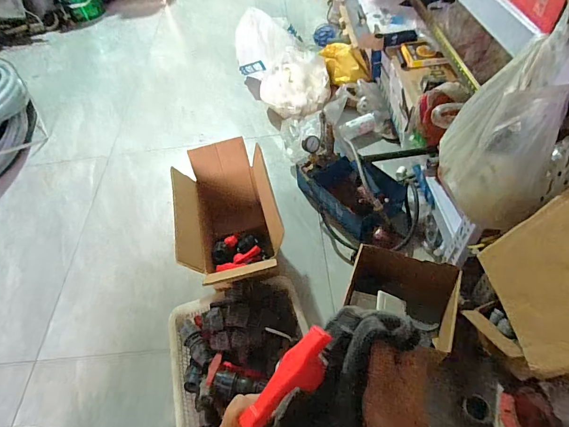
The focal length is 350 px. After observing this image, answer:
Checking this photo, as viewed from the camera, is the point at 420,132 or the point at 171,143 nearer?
the point at 420,132

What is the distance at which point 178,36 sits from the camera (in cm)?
219.8

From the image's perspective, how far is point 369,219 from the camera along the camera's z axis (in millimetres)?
1014

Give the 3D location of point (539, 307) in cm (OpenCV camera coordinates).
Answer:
(36.8, 13.6, 51.7)

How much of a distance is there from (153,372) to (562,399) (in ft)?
3.033

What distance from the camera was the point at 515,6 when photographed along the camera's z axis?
1.791ft

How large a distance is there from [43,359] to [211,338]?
50.9 cm

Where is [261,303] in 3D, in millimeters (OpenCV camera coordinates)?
(-55, 213, 828)

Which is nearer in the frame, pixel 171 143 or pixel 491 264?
pixel 491 264

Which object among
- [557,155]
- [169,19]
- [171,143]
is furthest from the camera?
[169,19]

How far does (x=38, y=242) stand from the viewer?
1149mm

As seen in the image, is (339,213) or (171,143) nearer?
(339,213)

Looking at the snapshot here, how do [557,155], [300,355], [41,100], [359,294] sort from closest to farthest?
1. [300,355]
2. [557,155]
3. [359,294]
4. [41,100]

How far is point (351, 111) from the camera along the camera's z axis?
1.444 meters

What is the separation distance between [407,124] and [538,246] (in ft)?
2.142

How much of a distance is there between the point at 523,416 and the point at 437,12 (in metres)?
1.175

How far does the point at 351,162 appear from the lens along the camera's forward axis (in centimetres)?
101.9

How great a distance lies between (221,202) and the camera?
106.1 cm

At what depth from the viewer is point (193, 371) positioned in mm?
778

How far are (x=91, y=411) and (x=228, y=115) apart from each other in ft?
3.749

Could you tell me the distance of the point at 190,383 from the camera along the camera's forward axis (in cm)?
76.2

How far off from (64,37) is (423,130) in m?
2.454

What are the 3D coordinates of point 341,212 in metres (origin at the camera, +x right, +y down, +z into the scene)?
(0.175, -0.003, 1.094)
